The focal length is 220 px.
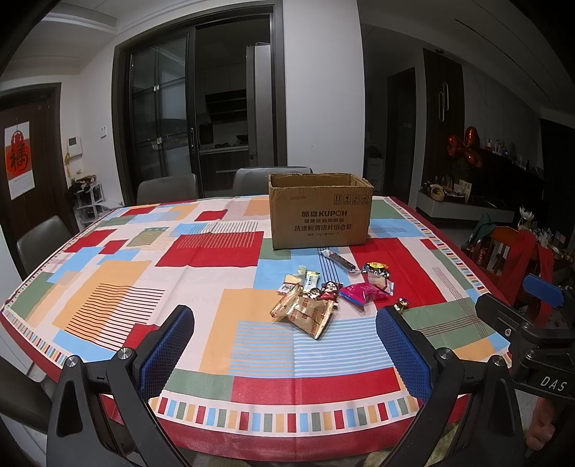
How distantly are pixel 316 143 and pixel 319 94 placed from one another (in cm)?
39.0

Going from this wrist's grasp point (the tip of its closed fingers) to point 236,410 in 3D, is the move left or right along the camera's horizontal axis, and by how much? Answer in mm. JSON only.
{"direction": "left", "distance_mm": 57}

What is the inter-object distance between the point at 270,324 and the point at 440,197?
2518mm

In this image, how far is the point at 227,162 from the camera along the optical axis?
3459 millimetres

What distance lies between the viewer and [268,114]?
4.989ft

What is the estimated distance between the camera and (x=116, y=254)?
1.719 ft

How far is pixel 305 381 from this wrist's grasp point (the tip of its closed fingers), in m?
0.18

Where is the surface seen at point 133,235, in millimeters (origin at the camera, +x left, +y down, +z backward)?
(523, -32, -636)

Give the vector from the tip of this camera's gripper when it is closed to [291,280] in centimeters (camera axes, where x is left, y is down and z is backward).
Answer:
(-1.4, 3.3, -27.8)

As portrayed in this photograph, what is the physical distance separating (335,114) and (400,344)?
168.9 centimetres

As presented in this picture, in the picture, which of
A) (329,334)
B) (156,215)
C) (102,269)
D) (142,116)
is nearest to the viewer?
(329,334)

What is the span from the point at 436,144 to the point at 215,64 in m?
3.60

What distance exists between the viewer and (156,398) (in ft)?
0.65

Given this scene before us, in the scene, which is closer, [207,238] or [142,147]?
[207,238]

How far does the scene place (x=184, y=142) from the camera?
5.248 ft

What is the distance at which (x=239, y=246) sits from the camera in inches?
21.47

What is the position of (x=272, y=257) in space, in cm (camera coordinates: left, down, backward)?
(2.8, 3.0, -49.9)

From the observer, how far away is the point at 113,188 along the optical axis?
1628 millimetres

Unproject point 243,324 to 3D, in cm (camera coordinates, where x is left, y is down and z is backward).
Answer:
(6.5, 12.6, -32.7)

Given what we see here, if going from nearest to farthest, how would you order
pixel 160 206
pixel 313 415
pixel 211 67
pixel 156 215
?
pixel 313 415
pixel 156 215
pixel 160 206
pixel 211 67

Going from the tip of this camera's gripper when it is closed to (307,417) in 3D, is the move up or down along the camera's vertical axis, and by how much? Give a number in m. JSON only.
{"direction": "down", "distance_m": 0.163}

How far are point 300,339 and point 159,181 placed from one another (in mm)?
1053

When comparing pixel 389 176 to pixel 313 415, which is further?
pixel 389 176

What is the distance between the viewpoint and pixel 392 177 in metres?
3.23

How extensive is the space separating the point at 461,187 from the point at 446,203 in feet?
1.47

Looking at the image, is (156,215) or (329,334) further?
(156,215)

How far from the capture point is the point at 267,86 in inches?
55.11
